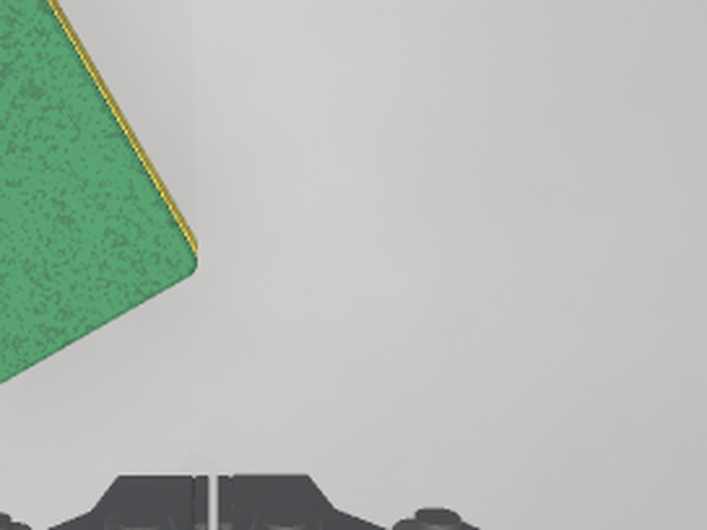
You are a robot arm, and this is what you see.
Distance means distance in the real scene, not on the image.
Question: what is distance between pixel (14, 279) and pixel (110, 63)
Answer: about 2.3 inches

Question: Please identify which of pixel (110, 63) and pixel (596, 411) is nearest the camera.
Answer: pixel (110, 63)

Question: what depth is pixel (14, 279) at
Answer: about 7.6 inches

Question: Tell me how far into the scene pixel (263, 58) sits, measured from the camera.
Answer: about 8.8 inches

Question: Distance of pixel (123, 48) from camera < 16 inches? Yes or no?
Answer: yes

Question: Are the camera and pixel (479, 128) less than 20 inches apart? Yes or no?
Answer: yes

